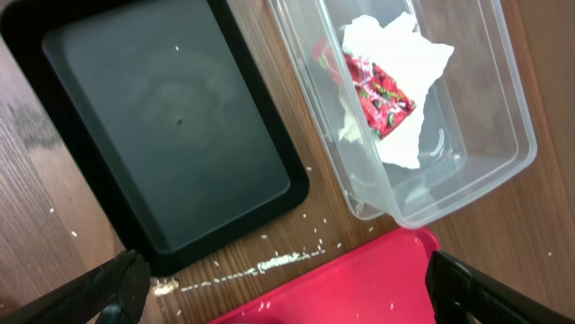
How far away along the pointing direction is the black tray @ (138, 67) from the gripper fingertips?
about 240 mm
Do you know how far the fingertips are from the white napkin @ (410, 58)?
about 322 mm
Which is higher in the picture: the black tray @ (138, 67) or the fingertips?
the black tray @ (138, 67)
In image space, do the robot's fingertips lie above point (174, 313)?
yes
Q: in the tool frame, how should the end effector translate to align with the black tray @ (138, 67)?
153 mm left / 29 mm up
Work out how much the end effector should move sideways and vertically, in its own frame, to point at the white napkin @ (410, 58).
142 mm right / 33 mm up
